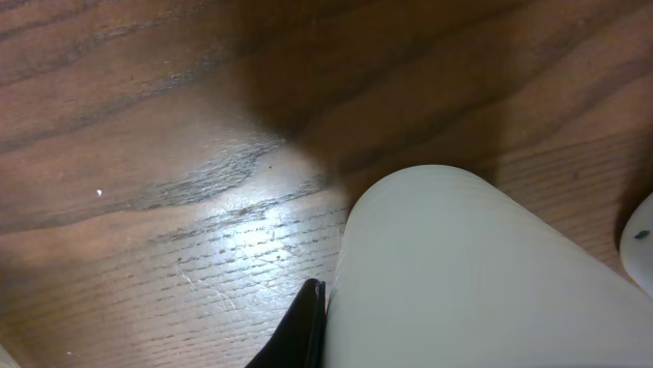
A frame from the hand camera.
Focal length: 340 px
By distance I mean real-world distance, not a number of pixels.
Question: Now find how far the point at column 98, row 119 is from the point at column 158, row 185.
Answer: 2.7 cm

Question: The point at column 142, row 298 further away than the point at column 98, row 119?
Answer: Yes

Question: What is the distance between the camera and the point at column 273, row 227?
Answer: 12.5 cm

